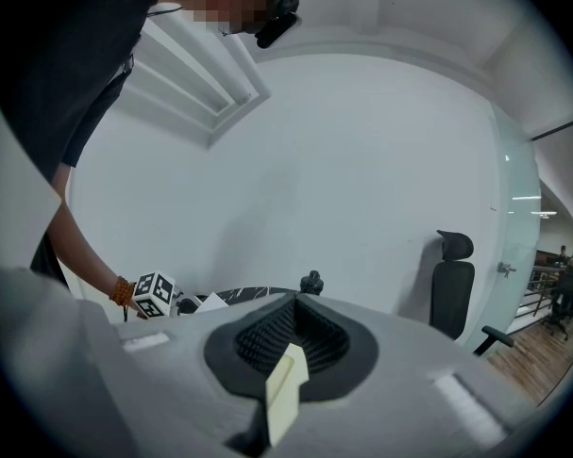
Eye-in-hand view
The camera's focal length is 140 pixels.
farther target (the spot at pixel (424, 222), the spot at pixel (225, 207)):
spot at pixel (225, 207)
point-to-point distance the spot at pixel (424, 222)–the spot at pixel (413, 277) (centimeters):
35.4
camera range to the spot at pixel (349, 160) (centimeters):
77.8
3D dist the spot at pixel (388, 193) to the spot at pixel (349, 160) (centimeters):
31.1
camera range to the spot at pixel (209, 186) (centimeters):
109.7
